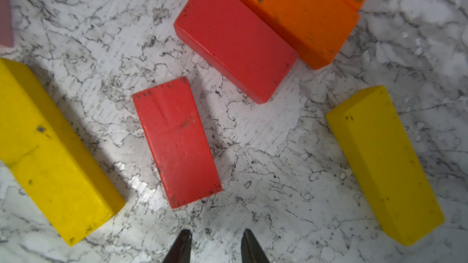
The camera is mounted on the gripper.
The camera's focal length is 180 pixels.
For a person standing where the camera is and facing the same way, which hand, left or right, is farther from the orange bar at pixel [307, 13]?
a) right
b) left
b) left
Assuming grippers parked at each side edge of the image and the closer one picks things up, will the left gripper pick up the orange bar at pixel [307, 13]?
a) yes
b) no
b) no
If you scanned the image starting at its left edge, which would you reach last, the red block at pixel [217, 25] or the yellow bar at pixel [20, 122]?
a) the red block
b) the yellow bar
a) the red block
If every pixel's y is replaced by the image height minus y, which side of the yellow bar at pixel [20, 122] does the red block at pixel [217, 25] land on, right or left?
a) right
b) left
a) right
